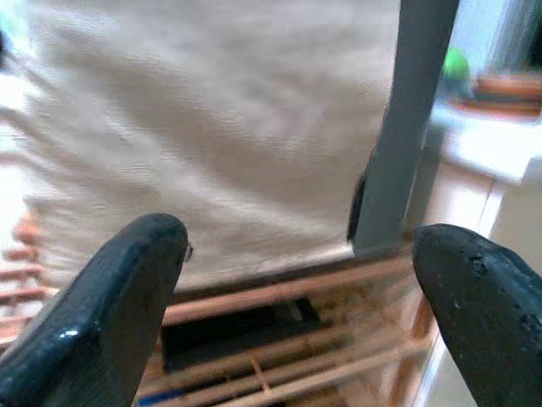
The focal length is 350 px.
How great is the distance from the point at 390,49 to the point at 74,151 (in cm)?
29.9

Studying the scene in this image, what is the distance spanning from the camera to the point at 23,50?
0.830 ft

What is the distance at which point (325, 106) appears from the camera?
336 mm

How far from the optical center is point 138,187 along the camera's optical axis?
0.306 meters

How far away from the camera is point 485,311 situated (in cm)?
7.0

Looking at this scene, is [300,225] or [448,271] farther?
[300,225]

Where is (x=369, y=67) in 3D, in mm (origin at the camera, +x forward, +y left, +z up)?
(333, -94, 131)

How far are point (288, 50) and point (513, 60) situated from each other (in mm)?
906

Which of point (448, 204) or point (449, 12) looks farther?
point (448, 204)

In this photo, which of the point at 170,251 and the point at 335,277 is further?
the point at 335,277

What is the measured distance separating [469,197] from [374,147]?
21.0 cm

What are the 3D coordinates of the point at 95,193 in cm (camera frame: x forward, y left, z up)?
(29.8, 14.9, 0.9)

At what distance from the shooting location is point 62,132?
275mm

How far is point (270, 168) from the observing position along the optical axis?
0.345m

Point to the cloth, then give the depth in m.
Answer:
(212, 126), 0.307 m

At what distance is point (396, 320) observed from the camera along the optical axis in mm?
637

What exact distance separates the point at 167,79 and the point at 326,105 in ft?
0.484

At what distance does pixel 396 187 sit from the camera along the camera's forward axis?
44.1 cm
